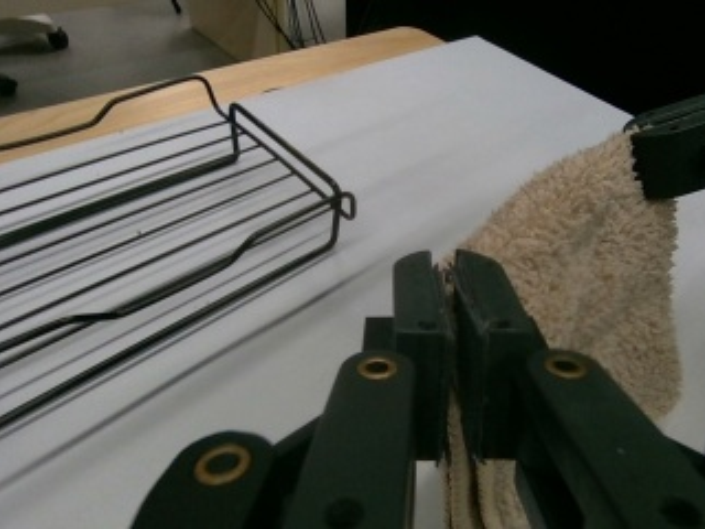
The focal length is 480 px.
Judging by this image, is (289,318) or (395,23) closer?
(289,318)

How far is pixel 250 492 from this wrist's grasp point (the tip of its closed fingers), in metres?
0.067

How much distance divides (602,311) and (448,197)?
0.194m

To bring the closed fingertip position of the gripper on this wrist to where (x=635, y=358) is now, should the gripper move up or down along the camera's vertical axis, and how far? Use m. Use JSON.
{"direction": "down", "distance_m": 0.025}

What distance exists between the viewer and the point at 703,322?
0.265 meters

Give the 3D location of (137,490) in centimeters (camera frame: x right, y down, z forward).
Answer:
(-8.2, 8.7, 19.2)

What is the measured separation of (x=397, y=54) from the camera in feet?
1.765

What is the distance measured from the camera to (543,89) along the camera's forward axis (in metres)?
0.466

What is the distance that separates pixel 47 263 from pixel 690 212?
0.425 meters

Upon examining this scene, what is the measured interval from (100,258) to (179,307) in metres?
0.058

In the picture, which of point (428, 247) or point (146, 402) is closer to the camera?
point (146, 402)

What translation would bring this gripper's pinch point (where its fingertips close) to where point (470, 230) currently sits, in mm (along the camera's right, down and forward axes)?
(58, -30, 196)

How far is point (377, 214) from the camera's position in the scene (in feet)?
1.026

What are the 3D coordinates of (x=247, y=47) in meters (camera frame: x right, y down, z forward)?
(-0.361, -0.758, 1.702)

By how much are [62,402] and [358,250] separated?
0.162 m

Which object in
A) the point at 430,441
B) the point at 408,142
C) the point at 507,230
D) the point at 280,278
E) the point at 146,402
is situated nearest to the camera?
the point at 430,441

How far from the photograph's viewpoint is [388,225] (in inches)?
12.08

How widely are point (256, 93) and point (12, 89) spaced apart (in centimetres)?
142.8

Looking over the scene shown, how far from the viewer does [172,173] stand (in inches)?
12.89

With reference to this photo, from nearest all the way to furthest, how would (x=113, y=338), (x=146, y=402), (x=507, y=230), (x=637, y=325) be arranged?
(x=507, y=230) < (x=637, y=325) < (x=146, y=402) < (x=113, y=338)

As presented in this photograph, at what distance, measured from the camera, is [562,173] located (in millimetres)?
134

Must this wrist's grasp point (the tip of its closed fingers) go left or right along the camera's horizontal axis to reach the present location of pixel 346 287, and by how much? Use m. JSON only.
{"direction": "left", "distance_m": 0.022}

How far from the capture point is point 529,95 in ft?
1.487

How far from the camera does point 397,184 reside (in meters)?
0.338

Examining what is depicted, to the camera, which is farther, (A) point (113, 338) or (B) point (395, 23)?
(B) point (395, 23)

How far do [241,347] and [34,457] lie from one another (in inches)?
3.50

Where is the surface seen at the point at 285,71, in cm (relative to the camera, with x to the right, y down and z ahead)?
(-6.6, -19.3, 48.5)
